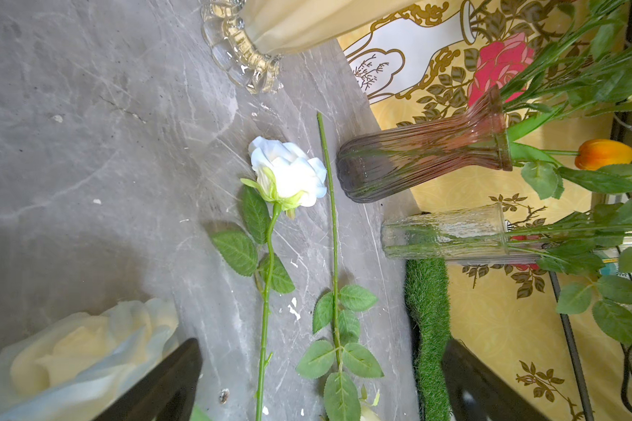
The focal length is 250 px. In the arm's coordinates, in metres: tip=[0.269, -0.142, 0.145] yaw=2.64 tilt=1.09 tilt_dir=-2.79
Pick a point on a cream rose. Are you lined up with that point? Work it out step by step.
Cream rose: pixel (70, 362)
Spot straight below the gripper: (167, 320)
Offset right in the picture ≈ -0.056 m
Offset up in the picture ≈ -0.007 m
Picture right, in the arm's axes = (cos(yaw), sin(yaw)) = (cos(2.64), sin(2.64)) = (-0.877, 0.481)
Picture up, in the arm's axes = (-sin(yaw), cos(yaw)) = (-0.481, -0.877)
Move = offset right × picture right + offset up × picture up = -0.056 × (-0.877, 0.481) + (-0.007) × (-0.481, -0.877) = (0.052, -0.021) m
Goal = tip + move = (0.269, -0.142) + (0.052, -0.021) = (0.321, -0.163) m
Distance to move = √(0.052² + (-0.021)²) = 0.056 m
Lined up (within 0.02 m)? 0.056 ≥ 0.02, so no
